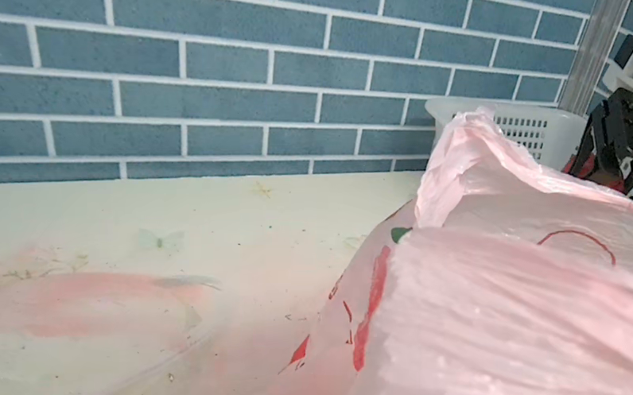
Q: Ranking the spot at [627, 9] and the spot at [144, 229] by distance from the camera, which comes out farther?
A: The spot at [627, 9]
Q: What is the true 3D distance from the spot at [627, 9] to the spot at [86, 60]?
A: 27.5 inches
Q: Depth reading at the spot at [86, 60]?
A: 23.6 inches
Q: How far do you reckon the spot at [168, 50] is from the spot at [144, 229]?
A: 7.2 inches
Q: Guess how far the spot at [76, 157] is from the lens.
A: 24.9 inches
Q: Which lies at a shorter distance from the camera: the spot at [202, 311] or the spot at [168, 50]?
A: The spot at [202, 311]
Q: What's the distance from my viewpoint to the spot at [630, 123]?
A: 14.8 inches
